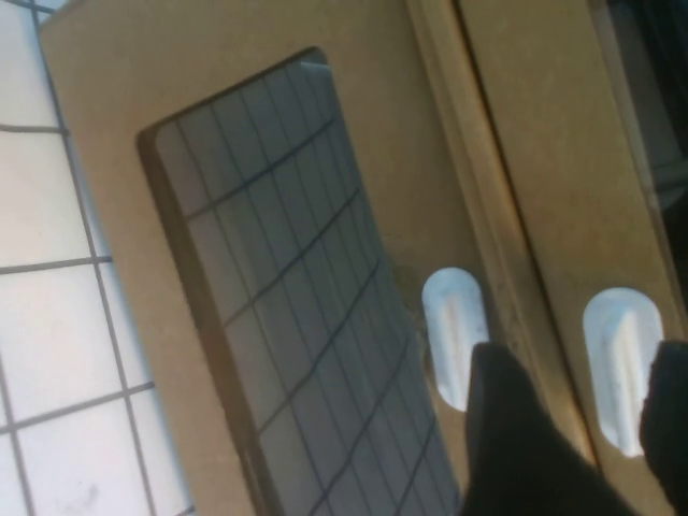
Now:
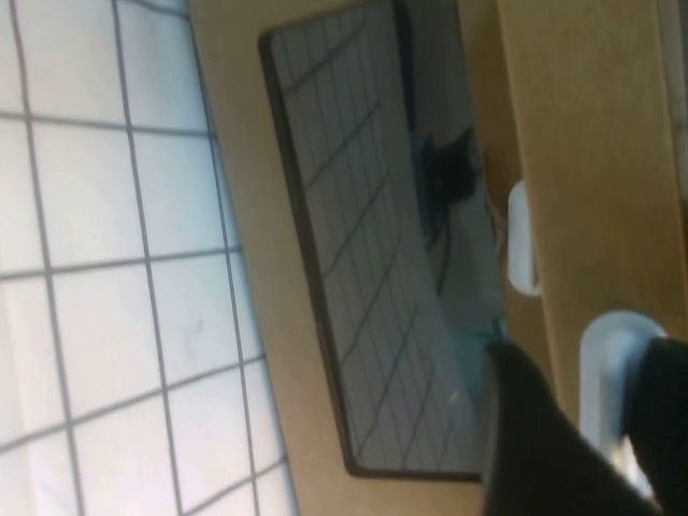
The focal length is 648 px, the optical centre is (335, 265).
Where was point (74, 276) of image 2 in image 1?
out of view
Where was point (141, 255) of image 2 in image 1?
[3, 423]
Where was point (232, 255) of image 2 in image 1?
[137, 395]
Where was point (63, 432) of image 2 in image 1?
out of view
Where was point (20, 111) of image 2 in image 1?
out of view
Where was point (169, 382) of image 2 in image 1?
out of view
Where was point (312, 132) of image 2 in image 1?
[203, 247]
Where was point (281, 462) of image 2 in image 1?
out of view
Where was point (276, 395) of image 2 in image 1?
out of view
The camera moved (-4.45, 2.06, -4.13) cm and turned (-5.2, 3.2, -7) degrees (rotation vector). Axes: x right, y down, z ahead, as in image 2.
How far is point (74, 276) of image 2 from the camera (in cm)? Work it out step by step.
Match in image 1: out of view, so can't triangulate
Depth ≈ 21.0 cm
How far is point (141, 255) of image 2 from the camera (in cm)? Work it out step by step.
Match in image 1: (3, 423)
Lens distortion: small
Without the rotation = (3, 423) rotated by (5.2, -3.2, 7) degrees = (-52, 322)
Shift in x = -52 - 141 = -193 px
Pixels from centre = -52 - 335 = -387 px
Depth = (focal length · move right - pixels from centre · move ahead) / shift = (648 · (-4.45) - (-387) · (-4.13)) / (-193) = (-2883.6 - 1598.31) / (-193) = -4481.91 / (-193) = 23.2 cm
